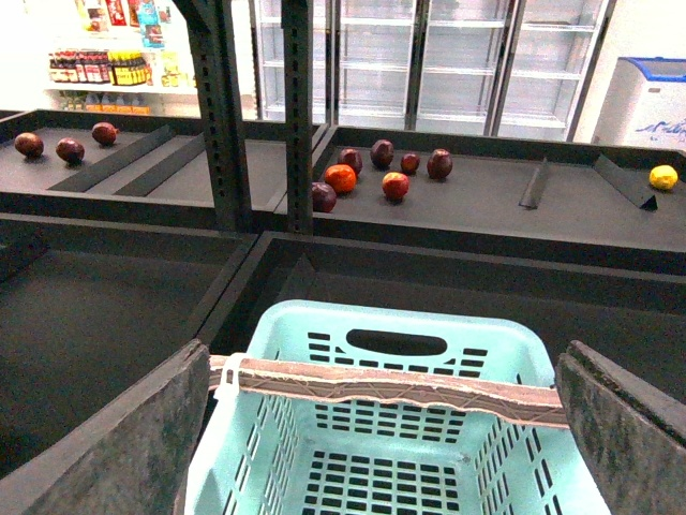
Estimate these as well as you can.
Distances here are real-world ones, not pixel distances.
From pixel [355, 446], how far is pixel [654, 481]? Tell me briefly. 50.2 cm
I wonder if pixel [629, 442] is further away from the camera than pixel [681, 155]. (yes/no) no
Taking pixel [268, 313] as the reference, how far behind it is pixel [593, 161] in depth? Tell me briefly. Estimated 101.6 cm.
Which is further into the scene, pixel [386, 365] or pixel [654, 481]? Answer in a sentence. I think pixel [386, 365].
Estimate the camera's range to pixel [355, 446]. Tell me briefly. Looks like 53.4 cm.
